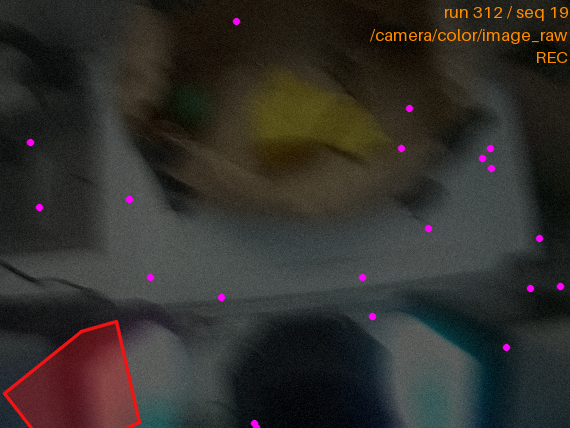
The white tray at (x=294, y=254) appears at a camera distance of 28.5 cm.
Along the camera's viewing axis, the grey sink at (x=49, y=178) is 37.3 cm out.
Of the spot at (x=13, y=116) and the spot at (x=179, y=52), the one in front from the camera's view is the spot at (x=179, y=52).
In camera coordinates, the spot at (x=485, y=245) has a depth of 28.3 cm.
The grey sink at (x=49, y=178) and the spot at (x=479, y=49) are 53.6 cm apart.
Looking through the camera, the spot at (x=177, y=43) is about 27.8 cm away.
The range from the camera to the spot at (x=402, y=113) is 29.4 cm.
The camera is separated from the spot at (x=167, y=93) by 29.7 cm.
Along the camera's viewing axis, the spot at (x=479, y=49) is 28.5 cm out.
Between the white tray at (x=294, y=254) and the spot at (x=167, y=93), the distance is 20.9 cm.
